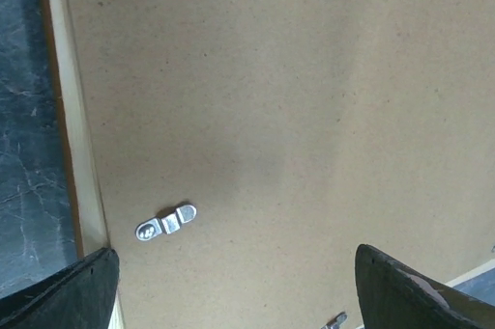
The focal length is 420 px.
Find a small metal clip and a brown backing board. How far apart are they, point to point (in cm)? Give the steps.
Small metal clip: at (154, 227), depth: about 16.4 cm
Brown backing board: at (378, 109), depth: about 19.7 cm
Difference in the image plane: about 11.3 cm
Depth difference = 19.7 - 16.4 = 3.3 cm
Straight-line distance = sqrt(difference in the image plane^2 + depth difference^2) = sqrt(11.3^2 + 3.3^2) = 11.8 cm
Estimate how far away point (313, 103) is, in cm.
17.5
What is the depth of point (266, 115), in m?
0.165
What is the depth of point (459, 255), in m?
0.331
